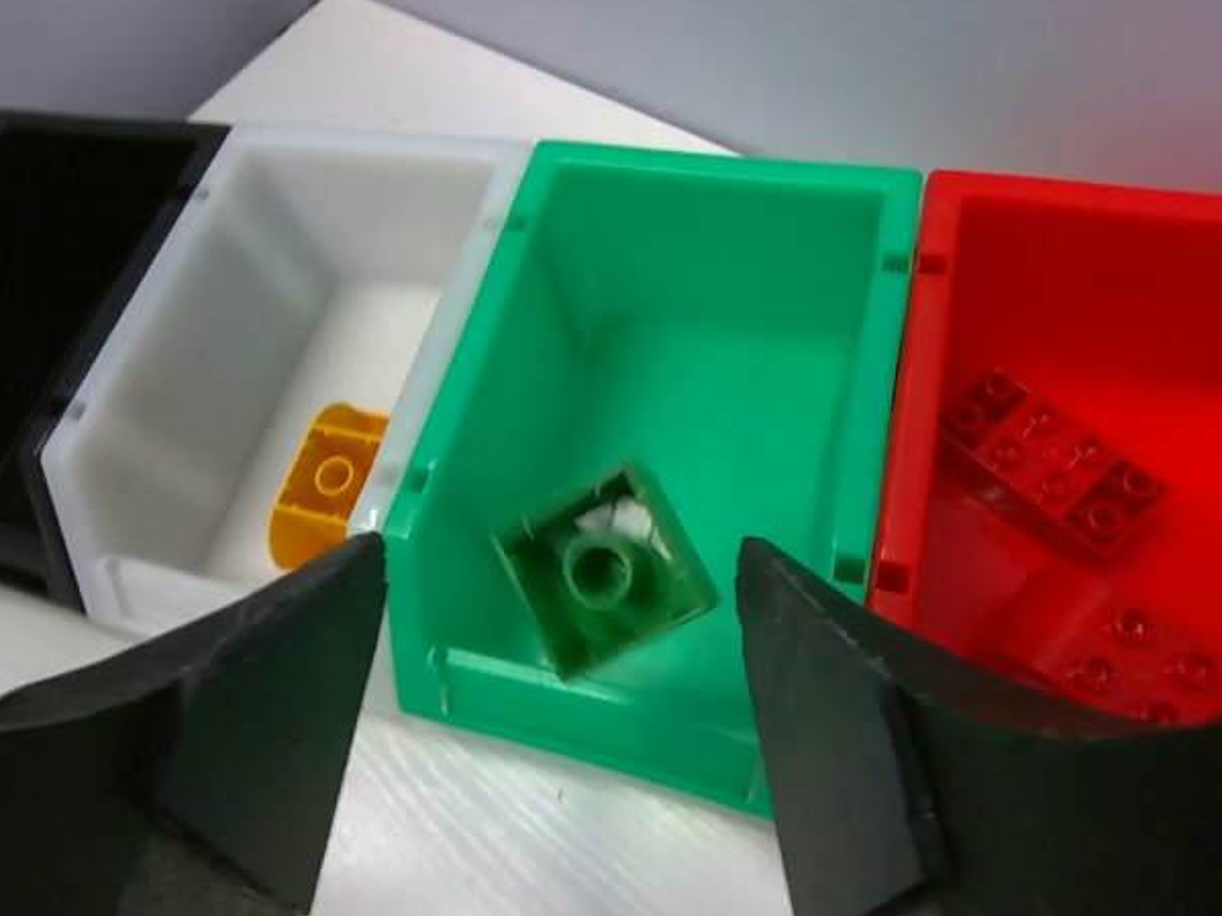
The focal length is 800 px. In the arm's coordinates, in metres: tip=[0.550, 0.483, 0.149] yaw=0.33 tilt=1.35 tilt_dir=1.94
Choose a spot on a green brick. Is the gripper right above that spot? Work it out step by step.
Green brick: pixel (604, 570)
Where the gripper would land: (642, 684)
Error right in the image ≈ 0.007 m (measured parallel to the ground, though from here the point appears left of the landing spot)
Error up in the image ≈ 0.001 m
Image right, in the arm's axes = (cos(yaw), sin(yaw)) = (cos(0.33), sin(0.33)) = (0.946, 0.324)
Image up, in the arm's axes = (-sin(yaw), cos(yaw)) = (-0.324, 0.946)
Move = error right × image right + error up × image up = 0.007 × (0.946, 0.324) + 0.001 × (-0.324, 0.946) = (0.006, 0.003) m
New position = tip + move = (0.550, 0.483) + (0.006, 0.003) = (0.556, 0.486) m
Distance to move = √(0.006² + 0.003²) = 0.007 m
Lined up (within 0.02 m)? 0.007 < 0.02, so yes
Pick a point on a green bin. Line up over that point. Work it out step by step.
Green bin: pixel (733, 237)
Where the gripper would land: (642, 684)
Error right in the image ≈ 0.041 m
Error up in the image ≈ 0.131 m
Image right, in the arm's axes = (cos(yaw), sin(yaw)) = (cos(0.33), sin(0.33)) = (0.946, 0.324)
Image up, in the arm's axes = (-sin(yaw), cos(yaw)) = (-0.324, 0.946)
Move = error right × image right + error up × image up = 0.041 × (0.946, 0.324) + 0.131 × (-0.324, 0.946) = (-0.004, 0.137) m
New position = tip + move = (0.550, 0.483) + (-0.004, 0.137) = (0.546, 0.620) m
Distance to move = √((-0.004)² + 0.137²) = 0.137 m
Lined up before moving (within 0.02 m)? 0.137 ≥ 0.02, so no
